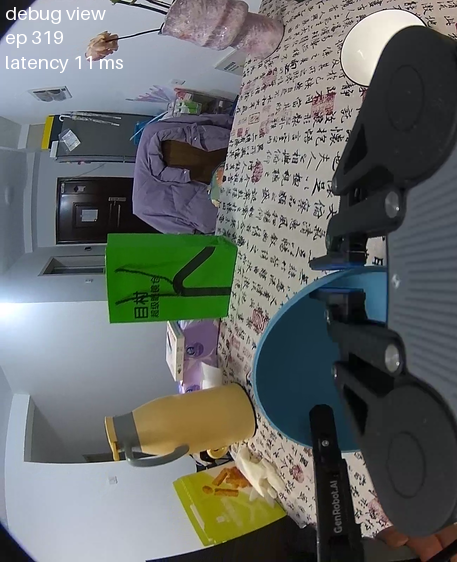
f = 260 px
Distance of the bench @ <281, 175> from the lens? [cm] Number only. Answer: 42
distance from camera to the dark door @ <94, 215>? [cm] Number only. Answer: 398
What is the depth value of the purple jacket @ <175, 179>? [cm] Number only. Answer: 105
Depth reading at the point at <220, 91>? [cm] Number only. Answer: 152
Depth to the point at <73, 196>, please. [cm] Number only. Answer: 364
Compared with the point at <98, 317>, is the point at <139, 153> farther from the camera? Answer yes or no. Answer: no
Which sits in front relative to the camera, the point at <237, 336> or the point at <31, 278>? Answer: point at <237, 336>
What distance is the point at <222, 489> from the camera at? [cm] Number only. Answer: 47
